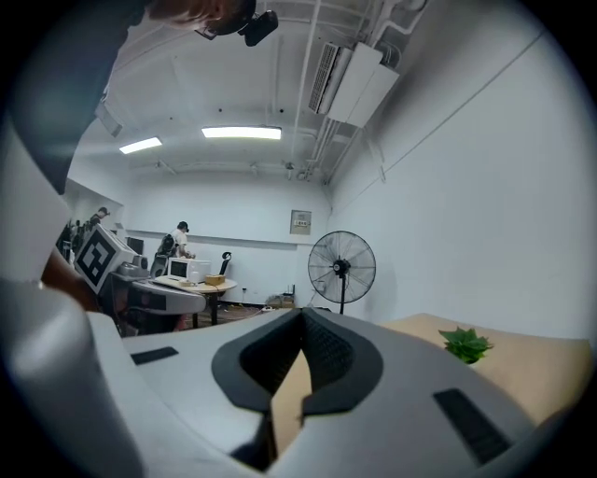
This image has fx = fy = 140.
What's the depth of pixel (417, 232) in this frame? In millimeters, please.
It's roughly 961 millimeters from the lens.

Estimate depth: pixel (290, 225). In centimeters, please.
291.8 centimeters from the camera.

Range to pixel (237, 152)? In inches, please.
Looks like 96.3 inches.

